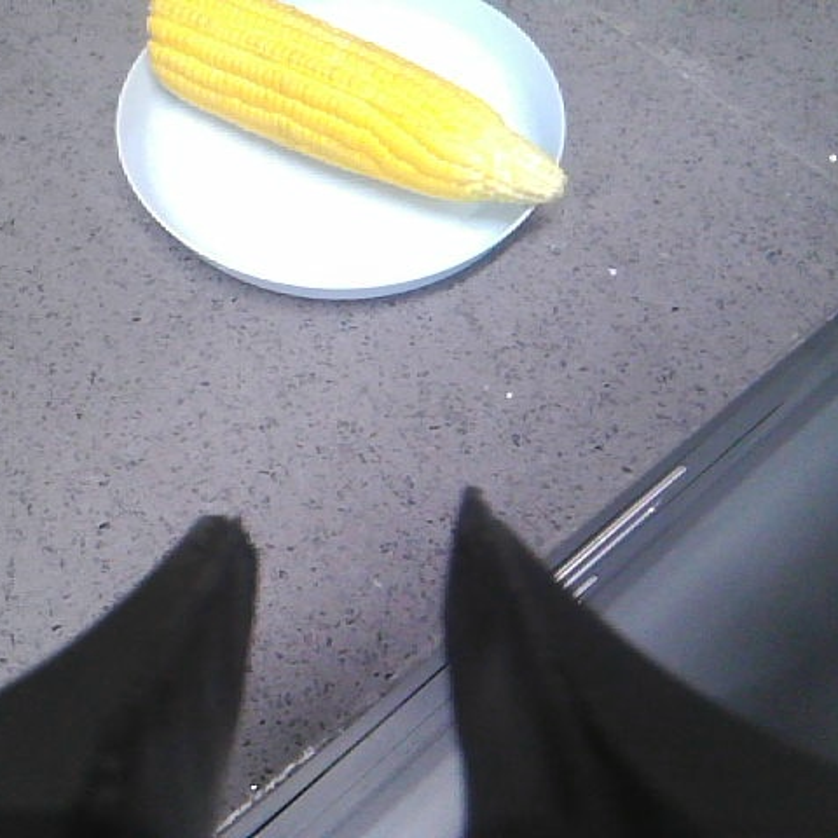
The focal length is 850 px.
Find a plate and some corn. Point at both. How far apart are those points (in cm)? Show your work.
Plate: at (294, 226), depth ≈ 34.5 cm
Corn: at (274, 70), depth ≈ 33.0 cm
Offset across the image ≈ 5.7 cm
Depth offset = 34.5 - 33.0 = 1.5 cm
Straight-line distance = sqrt(offset across the image^2 + depth offset^2) = sqrt(5.7^2 + 1.5^2) = 5.9 cm
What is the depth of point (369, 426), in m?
0.30
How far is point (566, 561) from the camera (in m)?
0.29
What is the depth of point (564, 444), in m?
0.30
